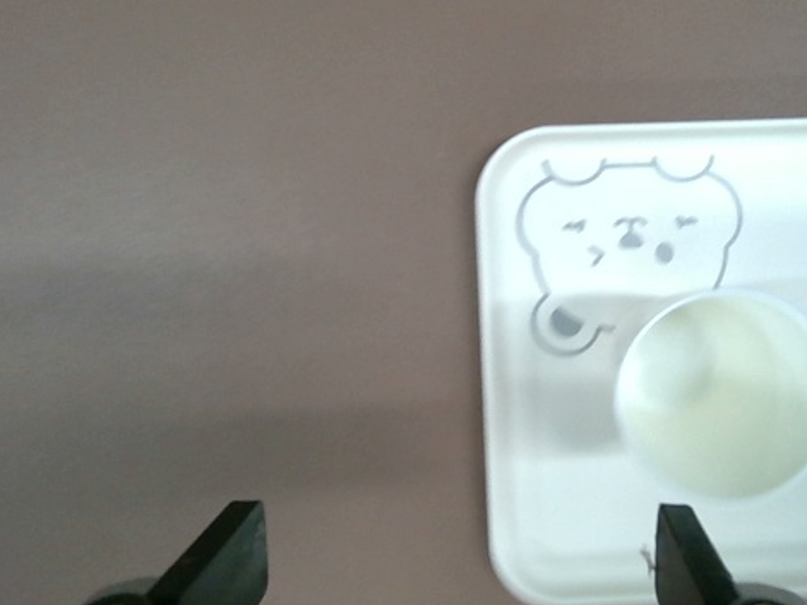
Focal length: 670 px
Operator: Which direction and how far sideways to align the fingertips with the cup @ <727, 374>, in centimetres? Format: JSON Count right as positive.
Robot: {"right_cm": 11.5}
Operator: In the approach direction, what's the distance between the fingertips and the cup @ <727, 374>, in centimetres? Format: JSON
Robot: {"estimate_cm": 14.7}
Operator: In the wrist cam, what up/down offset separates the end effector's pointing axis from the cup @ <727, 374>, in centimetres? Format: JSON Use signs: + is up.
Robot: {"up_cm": 0.9}
